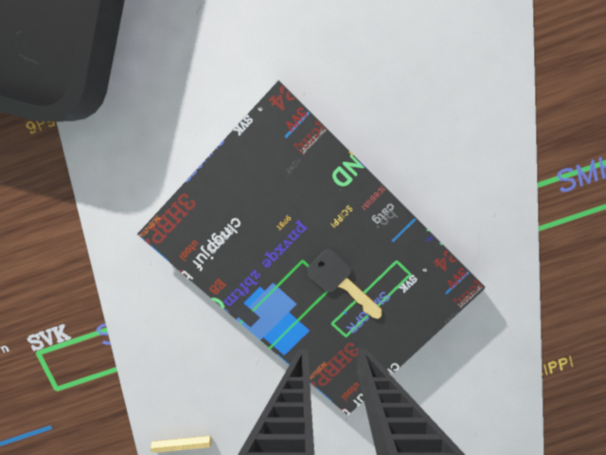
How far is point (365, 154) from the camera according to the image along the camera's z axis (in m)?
0.292

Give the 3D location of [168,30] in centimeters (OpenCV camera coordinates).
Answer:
(-7.6, -11.0, 27.2)

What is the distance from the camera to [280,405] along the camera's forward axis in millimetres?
146

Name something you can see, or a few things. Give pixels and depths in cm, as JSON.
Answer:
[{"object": "key", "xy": [338, 277], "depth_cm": 28.7}, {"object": "book", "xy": [285, 224], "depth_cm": 28.2}]

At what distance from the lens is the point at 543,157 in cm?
29.8

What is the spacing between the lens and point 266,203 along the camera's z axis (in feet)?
0.913

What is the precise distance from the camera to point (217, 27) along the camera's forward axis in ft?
0.895

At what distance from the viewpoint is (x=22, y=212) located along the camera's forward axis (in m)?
0.293

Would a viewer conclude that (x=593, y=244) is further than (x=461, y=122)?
Yes

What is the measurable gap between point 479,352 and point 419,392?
0.048 metres

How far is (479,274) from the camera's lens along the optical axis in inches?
12.29

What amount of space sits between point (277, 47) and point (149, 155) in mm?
98

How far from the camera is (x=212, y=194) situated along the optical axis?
0.276 metres

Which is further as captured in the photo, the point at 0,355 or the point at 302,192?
the point at 0,355

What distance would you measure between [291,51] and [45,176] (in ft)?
0.532

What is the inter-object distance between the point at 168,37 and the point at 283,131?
84mm

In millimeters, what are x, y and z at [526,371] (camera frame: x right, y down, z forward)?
(152, 97, 329)
